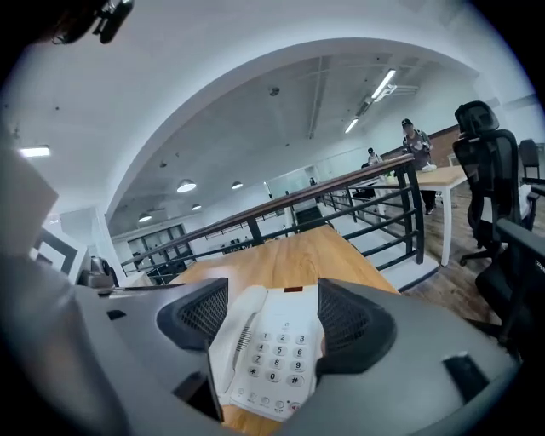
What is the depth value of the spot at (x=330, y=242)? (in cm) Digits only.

50.3

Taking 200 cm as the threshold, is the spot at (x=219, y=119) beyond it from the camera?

yes

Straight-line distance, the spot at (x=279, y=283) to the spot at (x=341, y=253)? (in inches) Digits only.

8.9

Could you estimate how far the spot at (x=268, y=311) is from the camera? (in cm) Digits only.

20.2

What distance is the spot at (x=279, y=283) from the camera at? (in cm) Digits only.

36.3

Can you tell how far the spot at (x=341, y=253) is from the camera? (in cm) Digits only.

39.6

